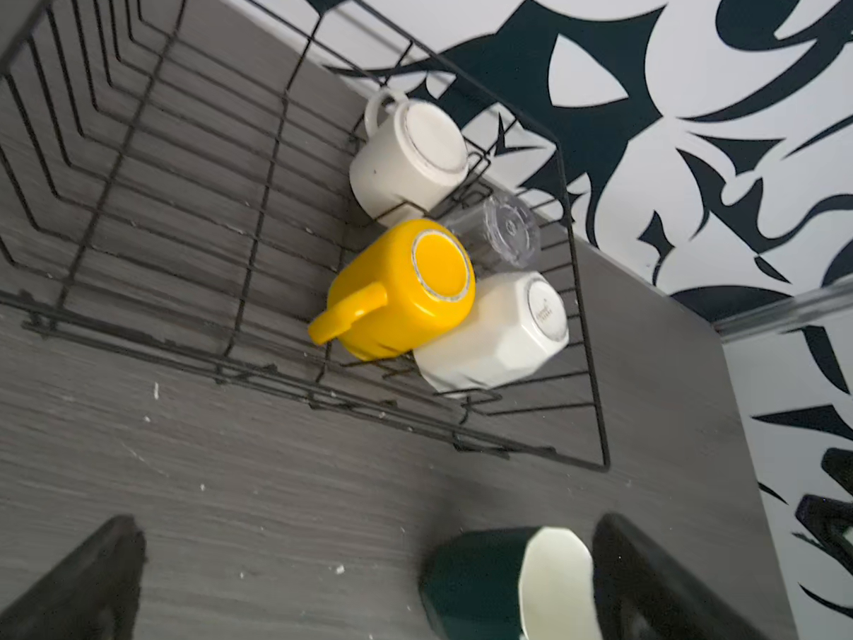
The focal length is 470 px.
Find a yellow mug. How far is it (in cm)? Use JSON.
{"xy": [398, 297], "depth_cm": 30.6}
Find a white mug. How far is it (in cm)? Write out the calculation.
Location: (408, 164)
Endpoints: (362, 147), (460, 183)
Span in pixels = √((460 - 362)² + (183 - 147)²) = 104 px
Real span ≈ 9.2 cm
Distance = focal length · real span / span in pixels = 470 · 9.2 / 104 = 41.6 cm
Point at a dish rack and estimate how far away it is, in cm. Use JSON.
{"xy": [130, 196], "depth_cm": 35.3}
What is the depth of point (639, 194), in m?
0.683
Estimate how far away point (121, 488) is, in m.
0.283
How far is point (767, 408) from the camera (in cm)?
81.1
